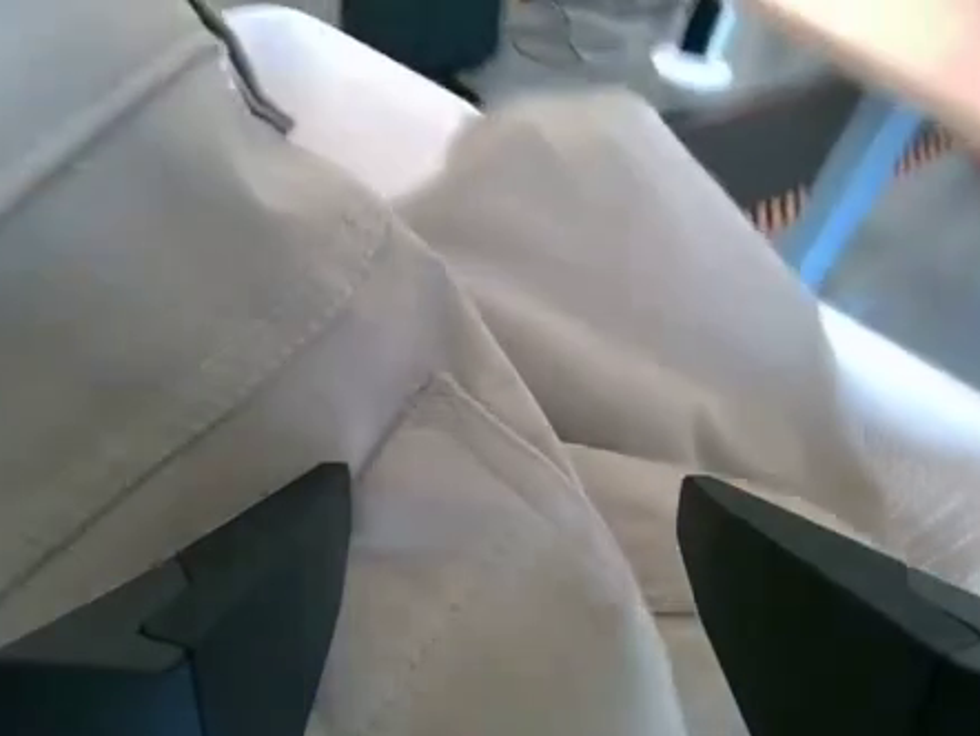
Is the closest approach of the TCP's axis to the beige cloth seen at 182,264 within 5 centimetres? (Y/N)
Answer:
N.
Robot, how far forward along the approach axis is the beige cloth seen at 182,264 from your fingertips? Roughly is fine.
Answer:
About 2 centimetres, forward only.
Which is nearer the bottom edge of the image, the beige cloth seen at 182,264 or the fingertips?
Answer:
The fingertips are nearer the bottom of the image than the beige cloth seen at 182,264.
